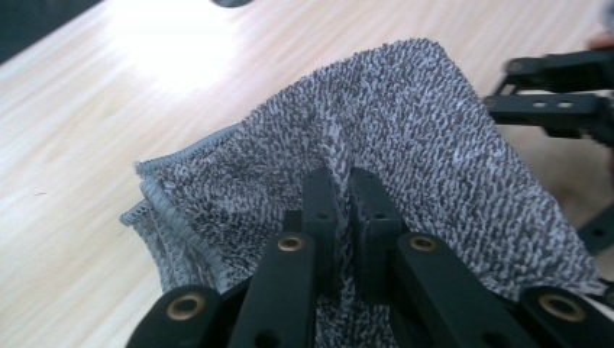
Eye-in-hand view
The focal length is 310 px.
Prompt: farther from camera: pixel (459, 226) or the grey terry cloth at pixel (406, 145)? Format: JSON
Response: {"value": "grey terry cloth at pixel (406, 145)"}

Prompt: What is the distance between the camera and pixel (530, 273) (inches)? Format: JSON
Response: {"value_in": 3.3}

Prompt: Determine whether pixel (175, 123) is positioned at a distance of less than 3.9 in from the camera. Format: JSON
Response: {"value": false}

